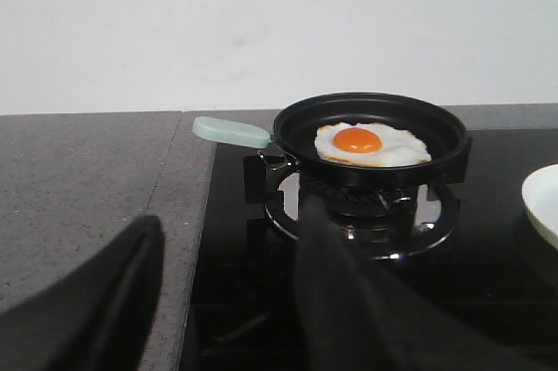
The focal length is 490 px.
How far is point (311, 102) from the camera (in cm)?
50.9
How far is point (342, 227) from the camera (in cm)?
42.5
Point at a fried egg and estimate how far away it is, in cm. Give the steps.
Position in the image: (375, 145)
Endpoints: (314, 143), (425, 146)
Span in pixels = √((425 - 314)² + (146 - 143)²) = 111 px
Actual span ≈ 9.7 cm
Distance = focal length · actual span / span in pixels = 490 · 9.7 / 111 = 42.8 cm
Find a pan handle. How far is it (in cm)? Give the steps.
Position in the image: (217, 130)
Endpoints: (193, 126), (270, 139)
Span in pixels = √((270 - 193)² + (139 - 126)²) = 78 px
Actual span ≈ 6.4 cm
Distance = focal length · actual span / span in pixels = 490 · 6.4 / 78 = 40.2 cm
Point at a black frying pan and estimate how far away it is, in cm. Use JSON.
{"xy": [432, 123], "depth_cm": 47.1}
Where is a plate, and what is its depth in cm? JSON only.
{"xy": [541, 183], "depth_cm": 46.7}
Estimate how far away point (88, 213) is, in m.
0.492
